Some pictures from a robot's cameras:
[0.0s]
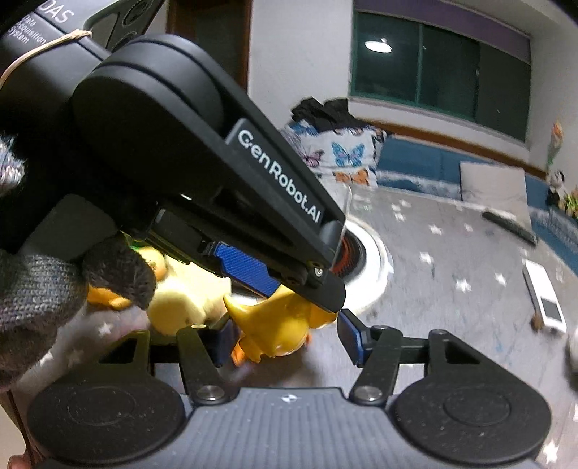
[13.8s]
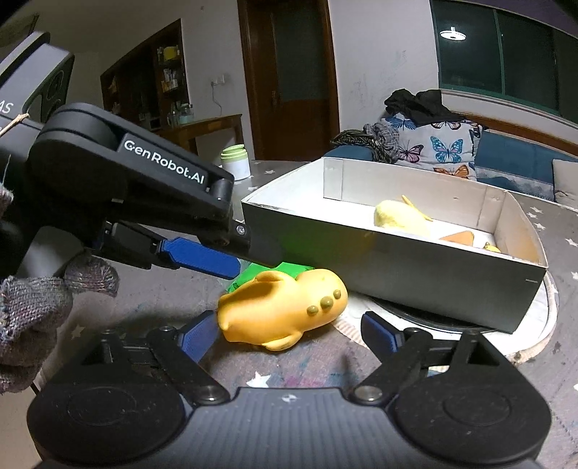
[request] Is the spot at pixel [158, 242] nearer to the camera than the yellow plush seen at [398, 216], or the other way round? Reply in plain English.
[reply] The spot at pixel [158, 242] is in front.
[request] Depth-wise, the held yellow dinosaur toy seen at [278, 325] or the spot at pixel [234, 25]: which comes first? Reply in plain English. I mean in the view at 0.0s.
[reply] The held yellow dinosaur toy seen at [278, 325], it seems.
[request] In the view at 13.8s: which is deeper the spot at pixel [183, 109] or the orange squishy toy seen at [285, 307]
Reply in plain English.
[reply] The spot at pixel [183, 109] is further.
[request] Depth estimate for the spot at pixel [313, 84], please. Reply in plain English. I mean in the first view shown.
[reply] About 175.7 cm.
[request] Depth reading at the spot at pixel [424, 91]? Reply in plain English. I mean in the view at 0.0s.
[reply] 207.8 cm.
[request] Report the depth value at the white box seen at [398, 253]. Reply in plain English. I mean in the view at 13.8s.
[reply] That's 19.1 cm.
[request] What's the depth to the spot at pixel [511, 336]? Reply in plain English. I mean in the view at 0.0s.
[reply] Its depth is about 20.3 cm.
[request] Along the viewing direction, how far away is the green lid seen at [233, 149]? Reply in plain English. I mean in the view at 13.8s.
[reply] 56.6 cm from the camera.
